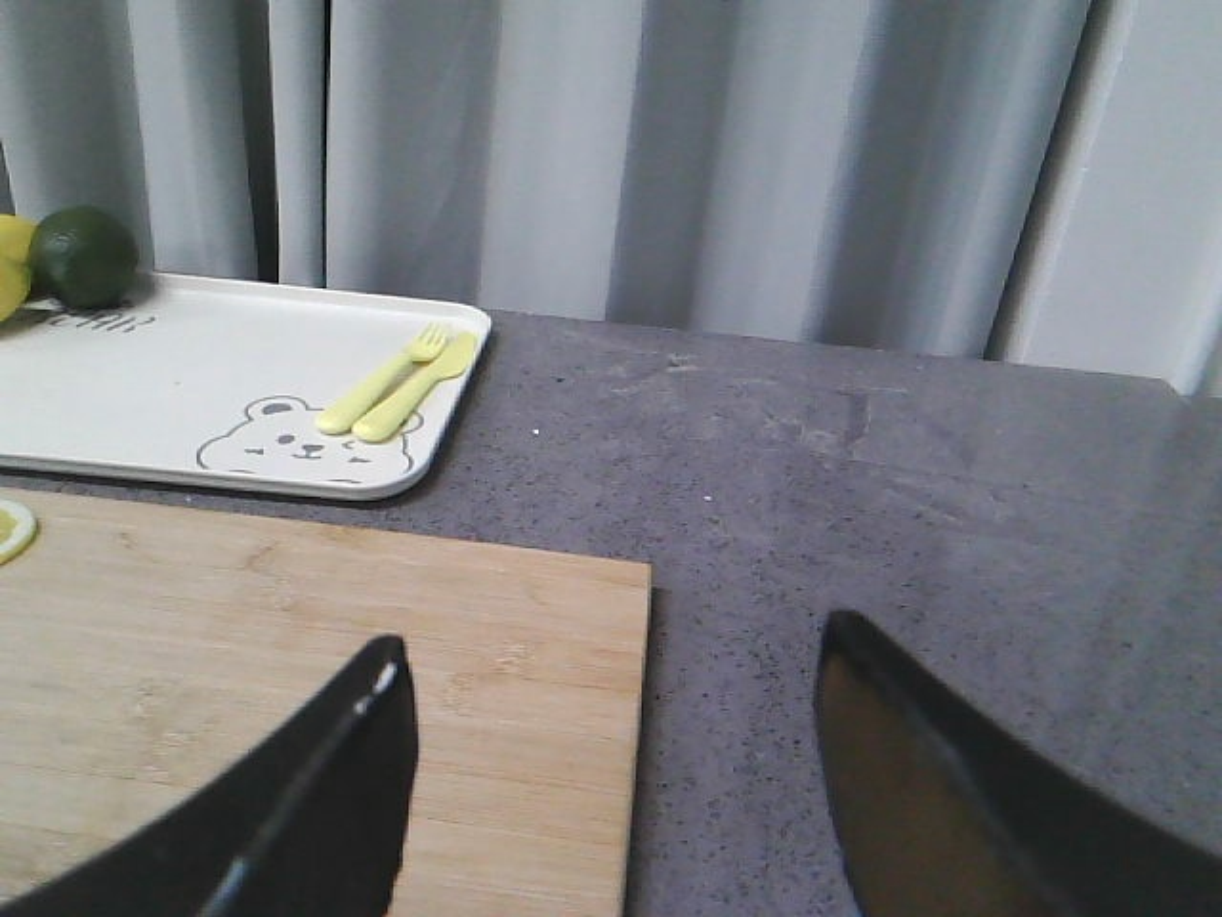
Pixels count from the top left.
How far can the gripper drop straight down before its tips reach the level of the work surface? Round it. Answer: 0.19 m
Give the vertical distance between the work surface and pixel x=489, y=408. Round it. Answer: 0.00 m
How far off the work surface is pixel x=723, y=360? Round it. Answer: 0.00 m
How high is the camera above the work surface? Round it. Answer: 0.27 m
